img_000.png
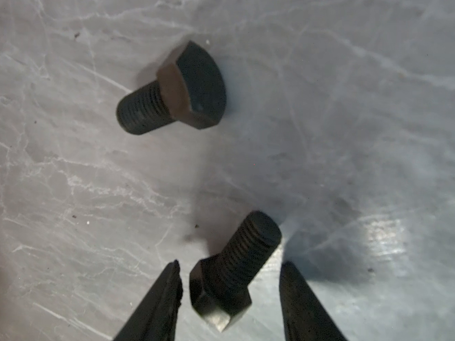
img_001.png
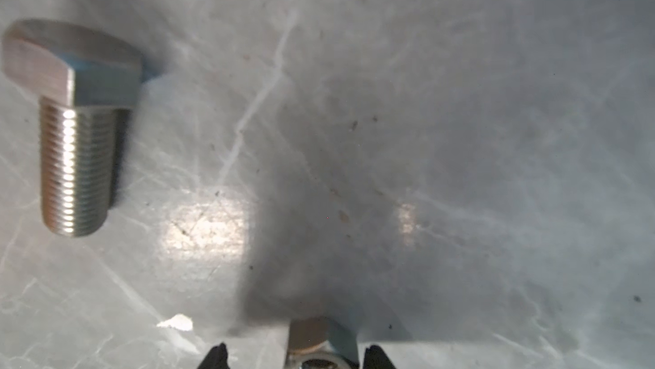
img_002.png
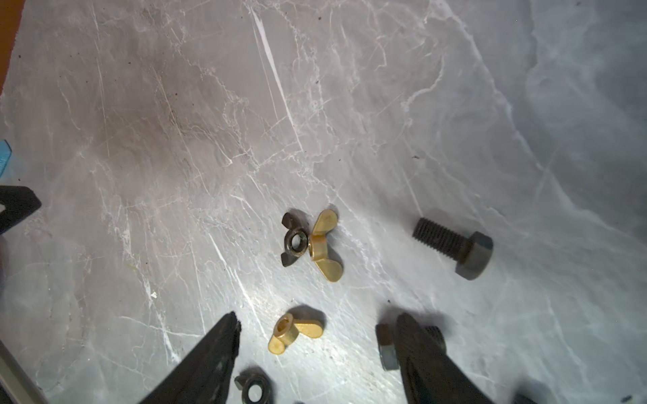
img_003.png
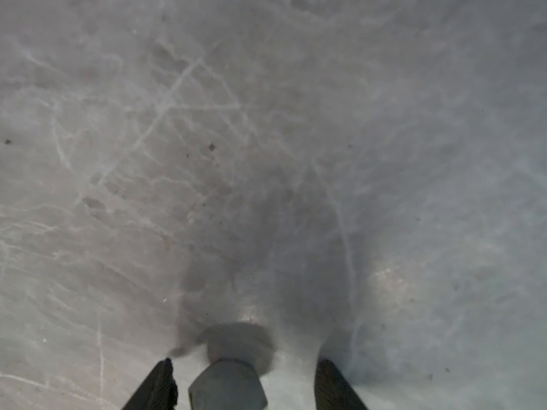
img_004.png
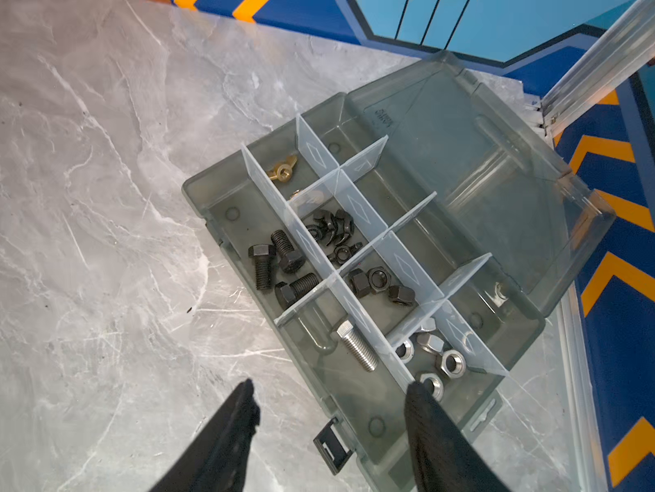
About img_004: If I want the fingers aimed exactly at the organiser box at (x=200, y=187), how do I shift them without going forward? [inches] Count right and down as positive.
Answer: [-4.8, -0.3]
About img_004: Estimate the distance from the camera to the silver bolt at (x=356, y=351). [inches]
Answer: 10.1
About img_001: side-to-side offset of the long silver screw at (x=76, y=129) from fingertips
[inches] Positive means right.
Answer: -1.9
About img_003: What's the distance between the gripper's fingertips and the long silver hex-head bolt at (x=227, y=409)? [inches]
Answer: 0.4
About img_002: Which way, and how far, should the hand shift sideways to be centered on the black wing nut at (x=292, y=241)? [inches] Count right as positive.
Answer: -0.7
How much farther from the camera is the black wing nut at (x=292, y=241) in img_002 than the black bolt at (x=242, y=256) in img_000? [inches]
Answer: 3.9
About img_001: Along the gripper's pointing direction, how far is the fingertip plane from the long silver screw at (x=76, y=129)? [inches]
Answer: 0.3
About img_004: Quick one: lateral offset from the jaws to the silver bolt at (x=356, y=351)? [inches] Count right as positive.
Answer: 1.0
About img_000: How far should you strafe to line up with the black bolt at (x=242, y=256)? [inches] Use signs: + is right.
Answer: 0.2
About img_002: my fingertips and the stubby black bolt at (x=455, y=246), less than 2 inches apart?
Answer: no
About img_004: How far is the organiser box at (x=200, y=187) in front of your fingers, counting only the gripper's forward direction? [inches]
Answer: 7.9
